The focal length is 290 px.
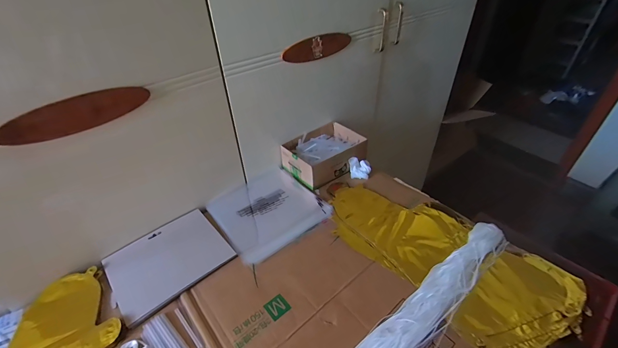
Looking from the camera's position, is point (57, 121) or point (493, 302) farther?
point (493, 302)

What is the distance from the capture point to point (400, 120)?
3.779 feet

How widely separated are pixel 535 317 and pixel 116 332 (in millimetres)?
652

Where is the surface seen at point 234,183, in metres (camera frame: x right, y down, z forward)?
(-0.180, 0.023, 0.705)

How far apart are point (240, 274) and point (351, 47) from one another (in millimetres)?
645

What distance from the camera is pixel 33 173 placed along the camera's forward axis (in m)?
0.515

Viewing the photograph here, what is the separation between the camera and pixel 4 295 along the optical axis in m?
0.467

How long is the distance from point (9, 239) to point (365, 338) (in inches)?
23.37

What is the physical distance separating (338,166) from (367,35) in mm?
364

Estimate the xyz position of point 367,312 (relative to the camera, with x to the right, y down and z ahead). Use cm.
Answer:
(9.4, 21.9, 46.2)

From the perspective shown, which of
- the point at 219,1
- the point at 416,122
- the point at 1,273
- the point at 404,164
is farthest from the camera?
the point at 416,122

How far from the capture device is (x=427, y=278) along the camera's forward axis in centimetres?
49.3

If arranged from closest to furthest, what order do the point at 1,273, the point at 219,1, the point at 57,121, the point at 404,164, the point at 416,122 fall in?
the point at 57,121 < the point at 1,273 < the point at 219,1 < the point at 404,164 < the point at 416,122

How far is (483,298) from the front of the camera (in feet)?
1.601

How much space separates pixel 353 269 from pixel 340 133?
40.1 cm

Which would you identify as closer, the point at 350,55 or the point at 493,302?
the point at 493,302

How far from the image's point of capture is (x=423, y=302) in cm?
45.3

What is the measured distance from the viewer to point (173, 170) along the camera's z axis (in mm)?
668

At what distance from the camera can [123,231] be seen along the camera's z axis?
2.021 ft

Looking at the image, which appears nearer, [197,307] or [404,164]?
[197,307]

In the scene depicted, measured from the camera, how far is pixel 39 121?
1.291ft

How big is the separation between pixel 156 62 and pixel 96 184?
0.301 m

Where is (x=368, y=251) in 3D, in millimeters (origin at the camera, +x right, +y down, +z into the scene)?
(112, 145, 546)
